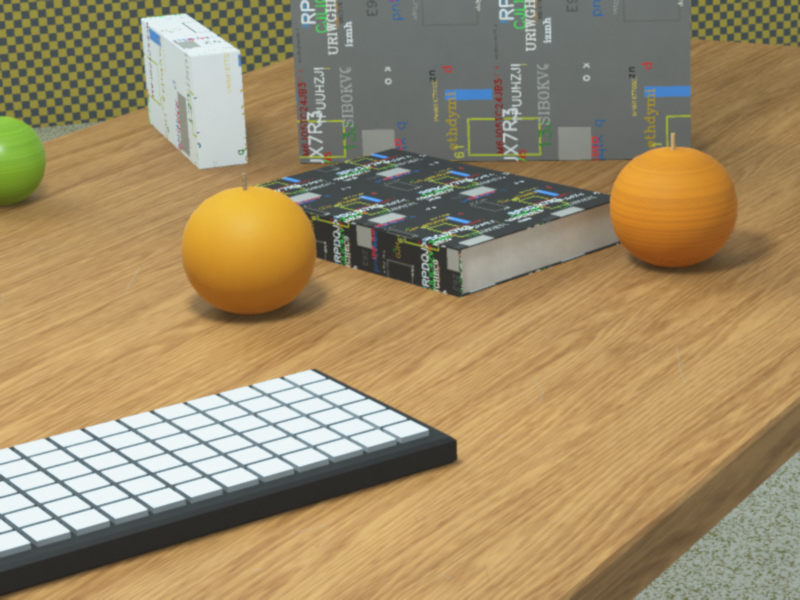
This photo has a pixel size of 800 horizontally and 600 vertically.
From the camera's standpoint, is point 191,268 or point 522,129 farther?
point 522,129

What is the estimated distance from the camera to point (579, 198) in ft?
4.547

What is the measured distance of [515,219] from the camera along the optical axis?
4.416ft

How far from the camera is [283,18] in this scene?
15.741ft

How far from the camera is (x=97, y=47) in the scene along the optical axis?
4.714 metres

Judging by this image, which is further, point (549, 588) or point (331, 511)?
point (331, 511)

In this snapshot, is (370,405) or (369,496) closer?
(369,496)

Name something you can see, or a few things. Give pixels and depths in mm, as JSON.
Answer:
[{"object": "book", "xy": [445, 220], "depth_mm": 1351}]

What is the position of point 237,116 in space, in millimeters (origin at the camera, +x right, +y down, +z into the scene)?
(-121, -137, 1620)

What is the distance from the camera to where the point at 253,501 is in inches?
38.97

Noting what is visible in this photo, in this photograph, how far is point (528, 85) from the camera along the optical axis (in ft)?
5.202

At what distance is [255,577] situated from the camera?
938mm

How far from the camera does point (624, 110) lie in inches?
62.31

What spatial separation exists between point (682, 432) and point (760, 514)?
1.563m

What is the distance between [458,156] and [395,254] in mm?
290

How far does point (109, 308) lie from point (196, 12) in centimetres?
350.5

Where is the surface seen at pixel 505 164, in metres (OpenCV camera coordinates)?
(0.078, -0.100, 1.598)

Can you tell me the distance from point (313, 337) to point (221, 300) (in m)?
0.062
